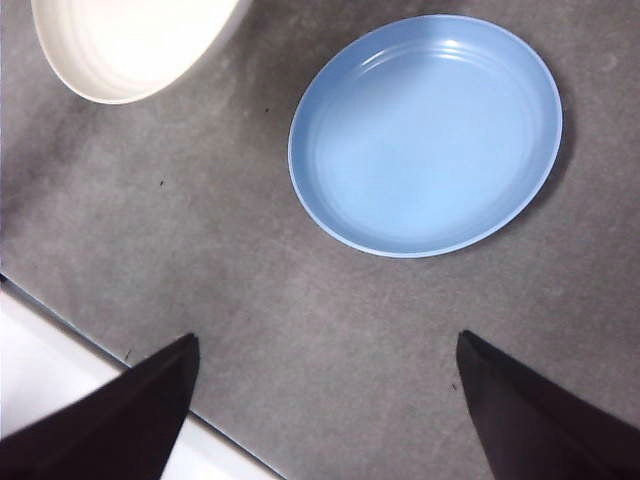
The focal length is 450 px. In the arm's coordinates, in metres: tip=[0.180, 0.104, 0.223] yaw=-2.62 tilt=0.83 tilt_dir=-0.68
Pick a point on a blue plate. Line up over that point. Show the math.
Blue plate: pixel (426, 136)
Going straight down, the gripper lands at: (437, 394)
Offset right in the image ≈ 0.009 m, after correcting for the viewing angle (in raw pixels, the point is left of the landing spot)
Offset up in the image ≈ 0.190 m
Image right, in the arm's axes = (cos(yaw), sin(yaw)) = (cos(-2.62), sin(-2.62)) = (-0.867, -0.498)
Image up, in the arm's axes = (-sin(yaw), cos(yaw)) = (0.498, -0.867)
Move = offset right × image right + offset up × image up = 0.009 × (-0.867, -0.498) + 0.190 × (0.498, -0.867) = (0.087, -0.169) m
Goal = tip + move = (0.180, 0.104) + (0.087, -0.169) = (0.267, -0.065) m
Length of the move = √(0.087² + (-0.169)²) = 0.190 m
Lined up to begin with (within 0.02 m)? 0.190 ≥ 0.02, so no
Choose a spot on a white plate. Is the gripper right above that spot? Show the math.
White plate: pixel (130, 46)
Going straight down, the gripper lands at: (437, 394)
Offset right in the image ≈ -0.187 m
Offset up in the image ≈ 0.239 m
Image right, in the arm's axes = (cos(yaw), sin(yaw)) = (cos(-2.62), sin(-2.62)) = (-0.867, -0.498)
Image up, in the arm's axes = (-sin(yaw), cos(yaw)) = (0.498, -0.867)
Move = offset right × image right + offset up × image up = -0.187 × (-0.867, -0.498) + 0.239 × (0.498, -0.867) = (0.281, -0.114) m
Goal = tip + move = (0.180, 0.104) + (0.281, -0.114) = (0.461, -0.010) m
Length of the move = √(0.281² + (-0.114)²) = 0.303 m
Lined up (within 0.02 m)? 0.303 ≥ 0.02, so no
